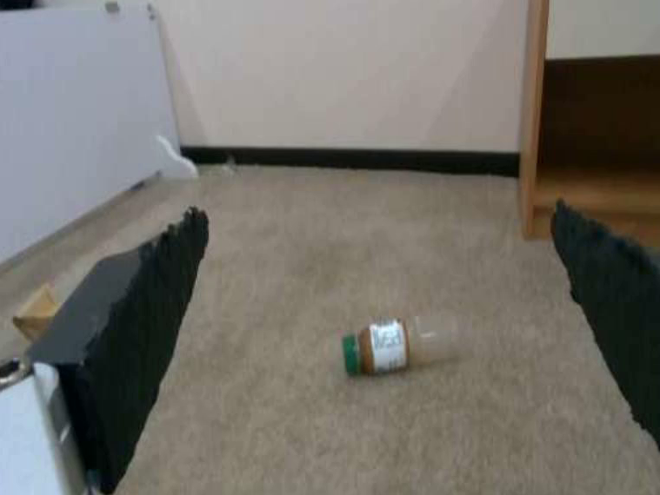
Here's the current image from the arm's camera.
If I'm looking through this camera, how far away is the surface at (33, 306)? 68.3 centimetres
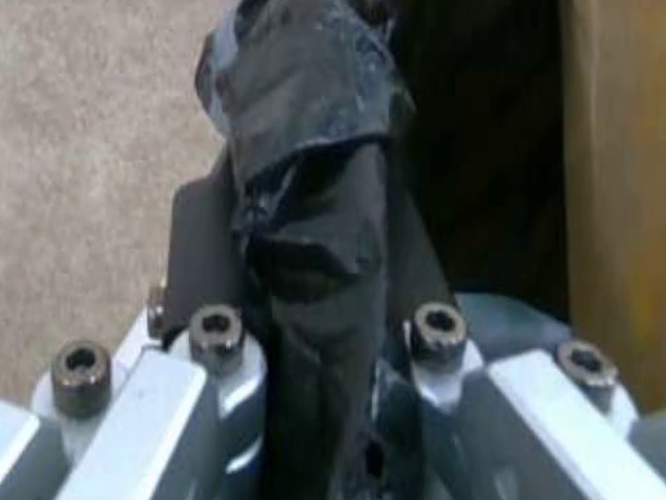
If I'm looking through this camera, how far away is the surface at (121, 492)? 6.9 centimetres
